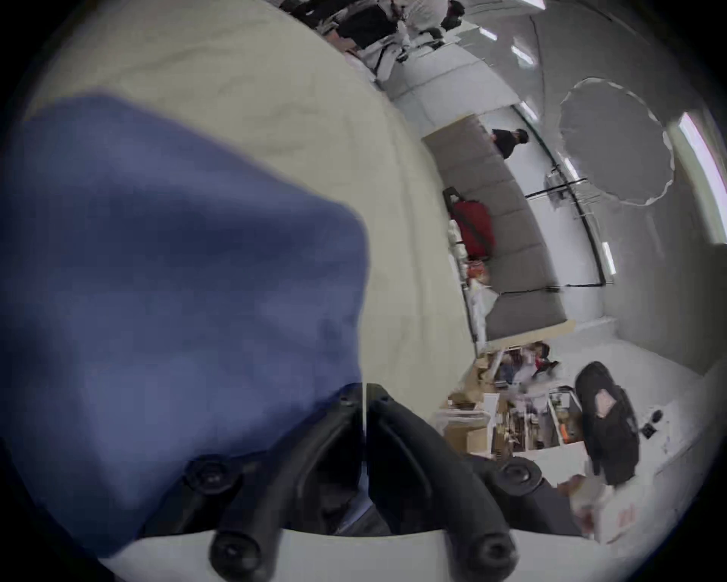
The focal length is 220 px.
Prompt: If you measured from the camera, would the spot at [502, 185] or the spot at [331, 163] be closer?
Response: The spot at [331, 163]

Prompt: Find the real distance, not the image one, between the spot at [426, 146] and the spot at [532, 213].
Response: 654 mm

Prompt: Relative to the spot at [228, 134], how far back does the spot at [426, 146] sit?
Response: 870 mm

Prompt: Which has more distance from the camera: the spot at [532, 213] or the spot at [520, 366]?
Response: The spot at [520, 366]

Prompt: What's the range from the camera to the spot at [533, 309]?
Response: 656 mm

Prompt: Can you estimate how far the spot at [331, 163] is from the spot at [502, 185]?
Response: 899 mm

